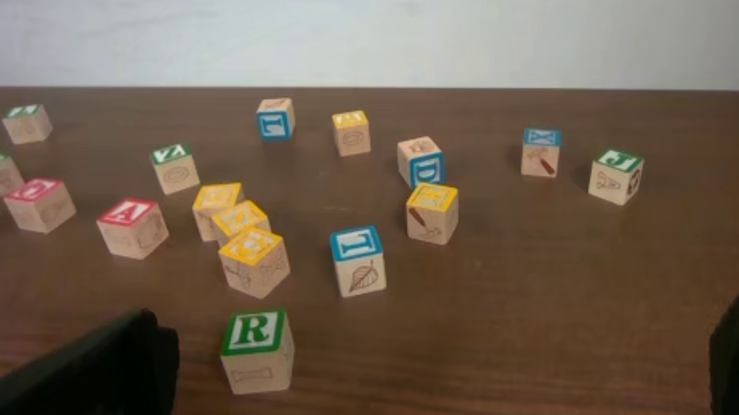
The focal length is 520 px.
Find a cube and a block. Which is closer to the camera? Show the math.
Cube: pixel (42, 207), depth: about 40.4 cm
Block: pixel (258, 337), depth: about 27.4 cm
Comparison: 27.4 < 40.4
Closer: block
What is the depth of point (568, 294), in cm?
33.3
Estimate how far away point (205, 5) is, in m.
0.62
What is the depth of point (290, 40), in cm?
63.2
